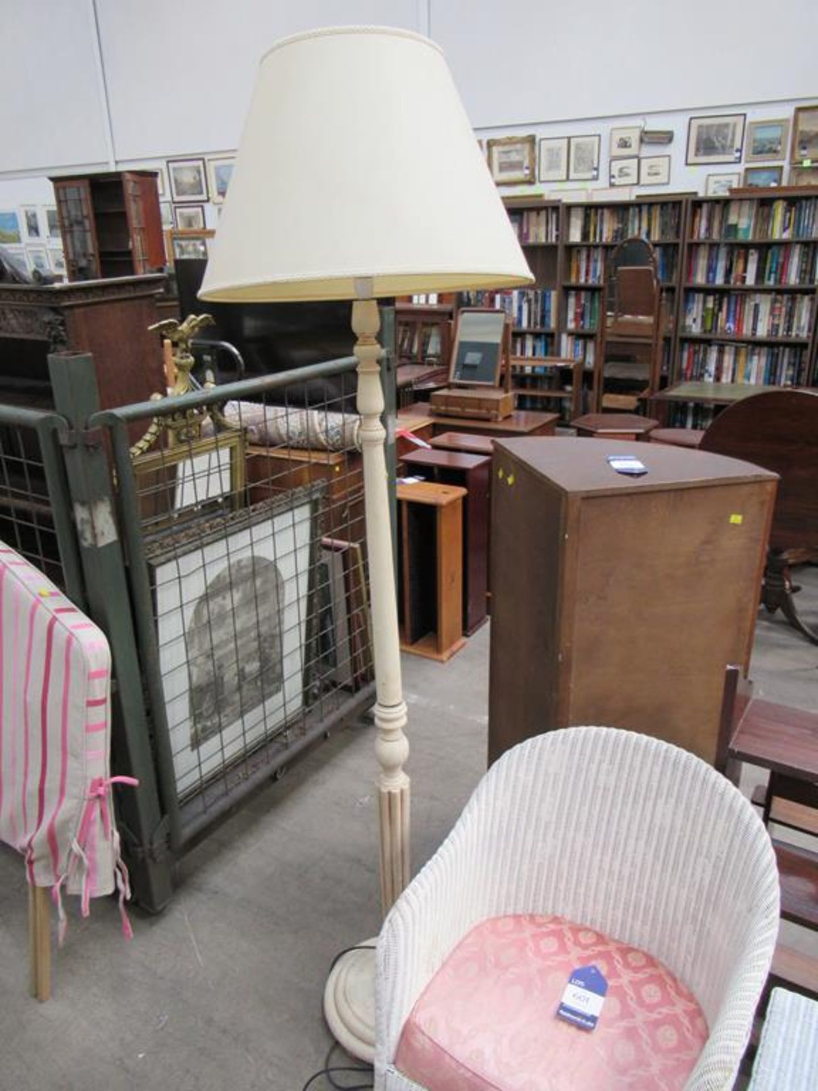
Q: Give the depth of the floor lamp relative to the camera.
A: approximately 4.9 feet
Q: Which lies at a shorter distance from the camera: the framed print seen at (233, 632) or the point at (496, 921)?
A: the point at (496, 921)
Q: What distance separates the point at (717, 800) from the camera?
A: approximately 6.0 feet
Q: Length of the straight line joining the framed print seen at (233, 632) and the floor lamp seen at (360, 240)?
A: approximately 4.4 feet
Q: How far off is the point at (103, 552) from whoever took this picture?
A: approximately 6.9 feet
